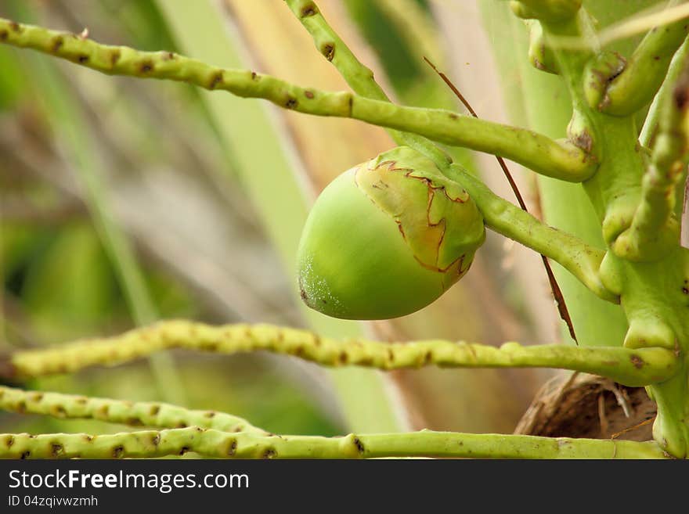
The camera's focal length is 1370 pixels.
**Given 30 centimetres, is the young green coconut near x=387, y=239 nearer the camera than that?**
nope

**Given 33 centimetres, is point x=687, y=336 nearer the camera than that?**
nope

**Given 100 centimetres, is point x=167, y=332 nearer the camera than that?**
yep

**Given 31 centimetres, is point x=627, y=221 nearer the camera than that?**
nope

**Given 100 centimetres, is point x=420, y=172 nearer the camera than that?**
yep

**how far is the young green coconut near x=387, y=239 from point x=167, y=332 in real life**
13.5 centimetres

